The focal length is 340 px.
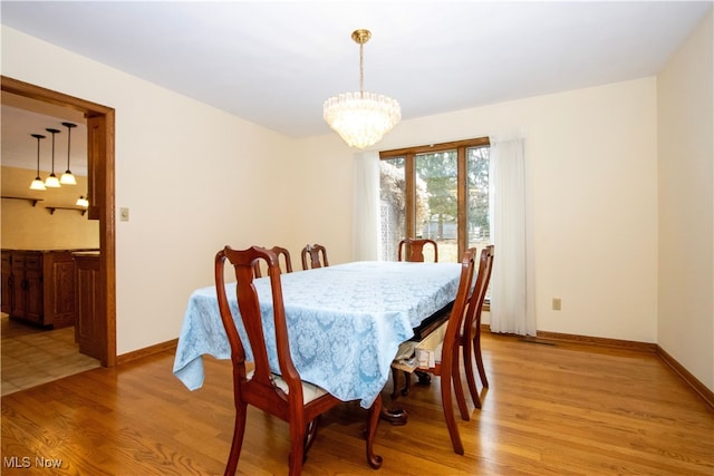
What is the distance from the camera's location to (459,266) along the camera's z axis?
9.11 ft

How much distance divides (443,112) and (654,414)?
10.4 feet

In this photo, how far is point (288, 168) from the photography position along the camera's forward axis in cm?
482

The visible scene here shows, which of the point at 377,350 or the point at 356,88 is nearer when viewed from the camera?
the point at 377,350

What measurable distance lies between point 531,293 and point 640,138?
5.51ft

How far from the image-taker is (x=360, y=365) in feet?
4.09

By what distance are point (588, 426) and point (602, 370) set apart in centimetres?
98

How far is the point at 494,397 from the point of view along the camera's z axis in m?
2.16

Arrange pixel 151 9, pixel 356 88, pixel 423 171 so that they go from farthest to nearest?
1. pixel 423 171
2. pixel 356 88
3. pixel 151 9

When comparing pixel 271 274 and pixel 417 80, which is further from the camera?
pixel 417 80

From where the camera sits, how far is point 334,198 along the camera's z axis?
15.0ft

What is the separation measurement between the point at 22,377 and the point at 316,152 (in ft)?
12.0

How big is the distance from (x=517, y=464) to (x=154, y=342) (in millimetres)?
2970

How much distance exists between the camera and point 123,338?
111 inches

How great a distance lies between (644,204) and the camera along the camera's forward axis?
303cm

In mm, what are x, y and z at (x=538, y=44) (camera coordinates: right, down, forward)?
(1301, -1393, 2441)

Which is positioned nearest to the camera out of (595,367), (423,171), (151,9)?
(151,9)

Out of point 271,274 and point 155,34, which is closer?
point 271,274

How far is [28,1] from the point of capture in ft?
6.48

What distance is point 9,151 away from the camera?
5207mm

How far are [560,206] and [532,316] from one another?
1112 millimetres

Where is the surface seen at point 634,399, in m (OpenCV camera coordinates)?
(1.72, 1.00, 2.11)

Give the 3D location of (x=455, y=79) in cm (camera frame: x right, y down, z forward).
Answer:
(88, -141, 302)
